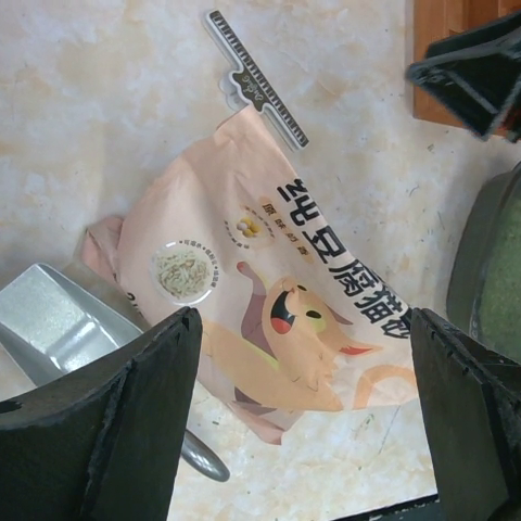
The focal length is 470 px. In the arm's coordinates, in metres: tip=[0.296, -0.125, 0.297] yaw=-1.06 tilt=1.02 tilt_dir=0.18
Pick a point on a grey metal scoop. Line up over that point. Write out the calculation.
Grey metal scoop: at (55, 328)
Where the gripper would land: (146, 301)
Offset right in the picture ≈ -0.069 m
Offset up in the picture ≈ -0.020 m
Picture right, in the arm's axes = (cos(yaw), sin(yaw)) = (cos(-1.06), sin(-1.06)) = (0.489, -0.872)
Picture up, in the arm's axes = (-sin(yaw), cos(yaw)) = (0.872, 0.489)
Move = offset right * picture right + offset up * picture up = -0.069 * (0.489, -0.872) + (-0.020) * (0.872, 0.489) = (-0.051, 0.050) m
Goal = tip + move = (0.296, -0.125) + (-0.051, 0.050) = (0.245, -0.075) m
Distance to move = sqrt((-0.051)^2 + 0.050^2) = 0.071 m
Lined up to begin with (within 0.02 m)? 0.071 >= 0.02, so no
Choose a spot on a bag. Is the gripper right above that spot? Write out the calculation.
Bag: at (225, 246)
Where the gripper would land: (146, 301)
Offset right in the picture ≈ 0.040 m
Offset up in the picture ≈ 0.042 m
Picture right, in the arm's axes = (cos(yaw), sin(yaw)) = (cos(-1.06), sin(-1.06)) = (0.489, -0.872)
Picture up, in the arm's axes = (-sin(yaw), cos(yaw)) = (0.872, 0.489)
Move = offset right * picture right + offset up * picture up = 0.040 * (0.489, -0.872) + 0.042 * (0.872, 0.489) = (0.056, -0.014) m
Goal = tip + move = (0.296, -0.125) + (0.056, -0.014) = (0.352, -0.139) m
Distance to move = sqrt(0.056^2 + (-0.014)^2) = 0.058 m
Lined up (within 0.02 m)? 0.058 >= 0.02, so no
